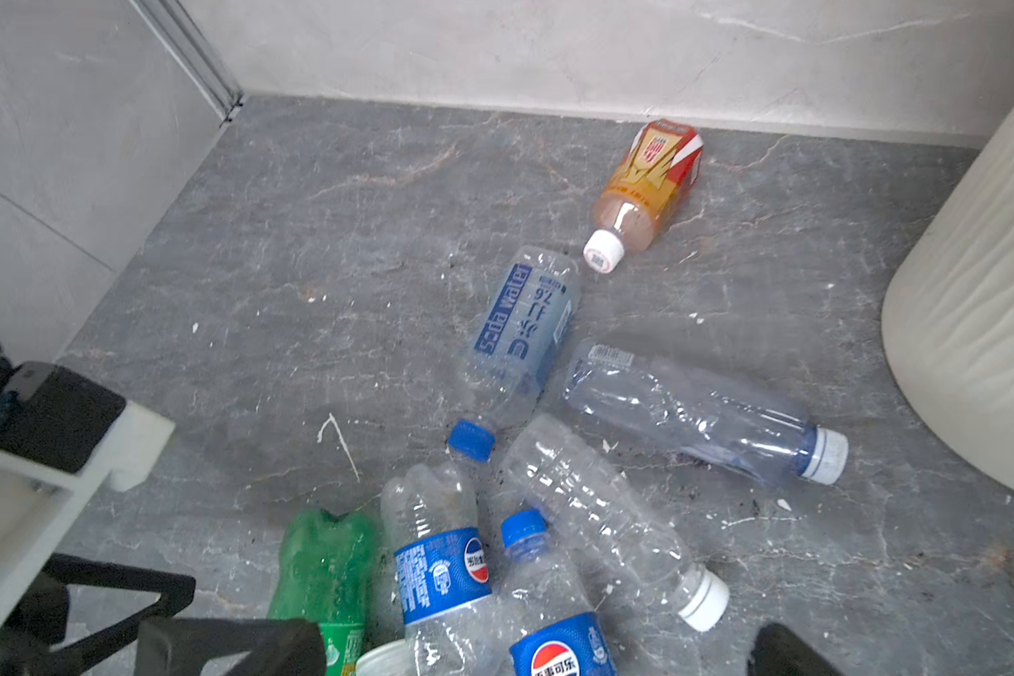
Prompt: The white cap at [703, 611] would fall on which page of a book spread, left or right, if the image is printed as-is?
Response: right

Prompt: In a vertically flipped version of this photo, is the green bottle at [331, 545] on the right or left?
Response: left

Prompt: Suppose a half-photo thumbnail must exclude the green bottle at [331, 545]. Which half, left or right, should it show?
Response: right

Prompt: Which border of the image, left or right, is farther from the white cap at [703, 611]?
Response: left

